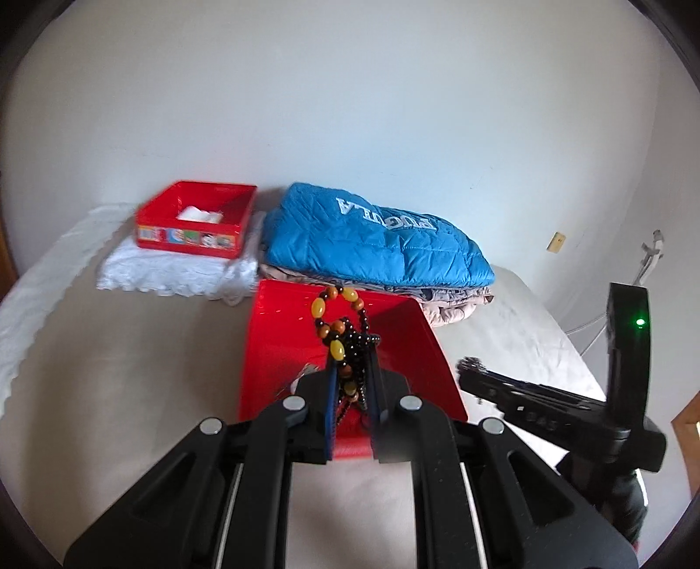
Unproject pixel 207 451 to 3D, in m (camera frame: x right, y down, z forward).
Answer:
(-0.037, 0.042, 0.052)

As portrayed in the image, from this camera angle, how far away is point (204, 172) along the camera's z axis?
565 mm

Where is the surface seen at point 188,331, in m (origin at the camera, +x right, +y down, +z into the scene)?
(-0.233, 0.062, 0.331)

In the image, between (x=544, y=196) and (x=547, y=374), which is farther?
(x=544, y=196)

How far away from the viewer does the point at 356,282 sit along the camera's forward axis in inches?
18.76

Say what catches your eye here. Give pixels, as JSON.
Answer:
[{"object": "beaded necklace", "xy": [339, 324]}]

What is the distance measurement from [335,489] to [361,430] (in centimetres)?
8.4

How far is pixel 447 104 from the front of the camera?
1.810ft

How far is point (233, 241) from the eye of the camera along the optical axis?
0.444m

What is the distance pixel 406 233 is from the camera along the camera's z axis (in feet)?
1.679

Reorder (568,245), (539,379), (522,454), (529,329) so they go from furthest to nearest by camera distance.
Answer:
(568,245) → (529,329) → (539,379) → (522,454)

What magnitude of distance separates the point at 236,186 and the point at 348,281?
0.399 metres

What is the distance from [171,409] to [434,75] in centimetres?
84.1

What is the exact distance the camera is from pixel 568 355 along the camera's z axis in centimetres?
54.2

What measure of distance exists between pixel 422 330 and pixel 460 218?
512 millimetres

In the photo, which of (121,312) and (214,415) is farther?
(121,312)

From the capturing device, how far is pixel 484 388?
0.172m

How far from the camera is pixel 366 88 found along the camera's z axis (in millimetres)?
512
